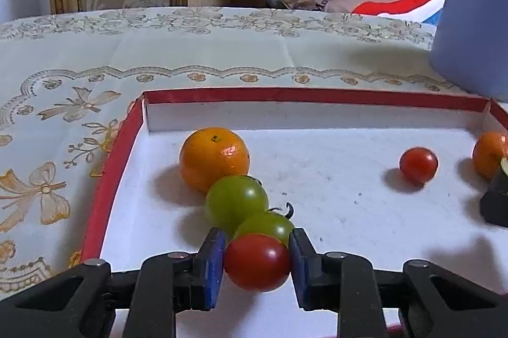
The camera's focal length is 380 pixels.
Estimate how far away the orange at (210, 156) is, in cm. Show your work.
Actual size ≈ 4.2 cm
Opposite edges: (180, 170), (243, 142)
Size in the image = √((243 − 180)² + (170 − 142)²) = 69 px
Distance = focal length × actual size ÷ size in the image = 380 × 4.2 ÷ 69 = 23.1 cm
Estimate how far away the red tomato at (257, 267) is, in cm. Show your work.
Actual size ≈ 2.1 cm
Opposite edges: (257, 233), (257, 291)
Size in the image = 291 − 233 = 58 px
Distance = focal length × actual size ÷ size in the image = 380 × 2.1 ÷ 58 = 13.8 cm
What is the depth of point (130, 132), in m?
0.24
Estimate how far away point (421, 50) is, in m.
0.52
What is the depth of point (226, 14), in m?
0.56
